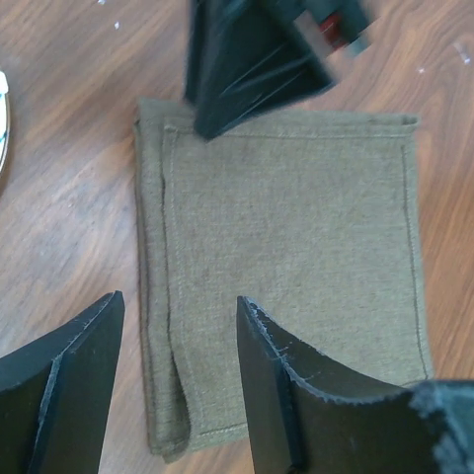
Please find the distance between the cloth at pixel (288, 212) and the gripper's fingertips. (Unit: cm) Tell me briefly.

approx 17.2 centimeters

